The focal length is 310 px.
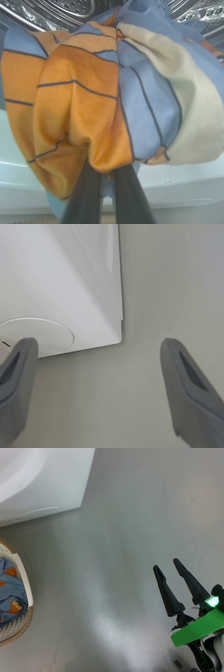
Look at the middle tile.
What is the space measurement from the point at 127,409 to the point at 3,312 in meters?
0.203

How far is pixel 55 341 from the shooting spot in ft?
1.460

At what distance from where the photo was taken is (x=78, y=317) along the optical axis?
15.16 inches

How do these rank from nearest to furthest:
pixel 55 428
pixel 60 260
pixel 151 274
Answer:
pixel 60 260 < pixel 55 428 < pixel 151 274

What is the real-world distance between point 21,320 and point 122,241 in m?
0.262

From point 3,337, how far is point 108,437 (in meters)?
0.195

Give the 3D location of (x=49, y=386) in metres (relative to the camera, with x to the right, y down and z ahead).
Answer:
(-0.096, 0.078, 0.478)

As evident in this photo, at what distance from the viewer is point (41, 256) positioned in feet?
0.929

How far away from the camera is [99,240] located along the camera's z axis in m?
0.405

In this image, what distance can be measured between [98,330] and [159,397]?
4.57 inches

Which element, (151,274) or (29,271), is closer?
(29,271)

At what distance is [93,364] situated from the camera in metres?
0.467

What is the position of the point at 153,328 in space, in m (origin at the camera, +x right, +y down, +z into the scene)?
(0.060, -0.011, 0.458)

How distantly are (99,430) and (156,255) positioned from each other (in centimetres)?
29.0

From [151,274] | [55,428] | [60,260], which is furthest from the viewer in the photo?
[151,274]

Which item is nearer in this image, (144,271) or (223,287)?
(223,287)

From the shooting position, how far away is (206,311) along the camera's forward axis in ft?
1.450

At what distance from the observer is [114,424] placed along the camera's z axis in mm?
417

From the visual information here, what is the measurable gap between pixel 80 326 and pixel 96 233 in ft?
0.405

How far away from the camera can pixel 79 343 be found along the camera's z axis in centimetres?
45.0

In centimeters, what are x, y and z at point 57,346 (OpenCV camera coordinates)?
(-8.1, 1.5, 45.7)

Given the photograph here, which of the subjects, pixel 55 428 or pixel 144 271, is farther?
pixel 144 271

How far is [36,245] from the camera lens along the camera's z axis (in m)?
0.270
